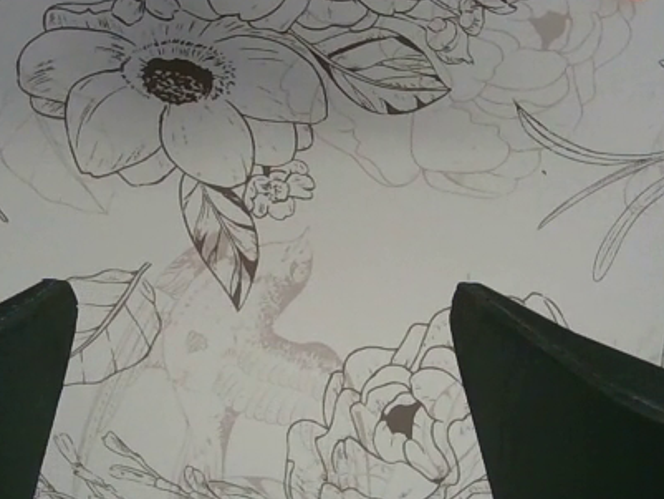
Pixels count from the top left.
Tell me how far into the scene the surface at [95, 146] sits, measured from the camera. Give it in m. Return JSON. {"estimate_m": 0.207}
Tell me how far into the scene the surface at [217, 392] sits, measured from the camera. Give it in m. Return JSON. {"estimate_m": 0.242}
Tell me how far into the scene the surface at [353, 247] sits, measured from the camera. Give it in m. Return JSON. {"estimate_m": 0.237}
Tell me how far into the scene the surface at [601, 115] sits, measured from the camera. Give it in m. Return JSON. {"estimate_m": 0.242}
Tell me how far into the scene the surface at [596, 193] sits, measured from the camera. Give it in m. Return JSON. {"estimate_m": 0.251}
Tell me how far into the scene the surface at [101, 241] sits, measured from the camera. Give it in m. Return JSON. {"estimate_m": 0.217}
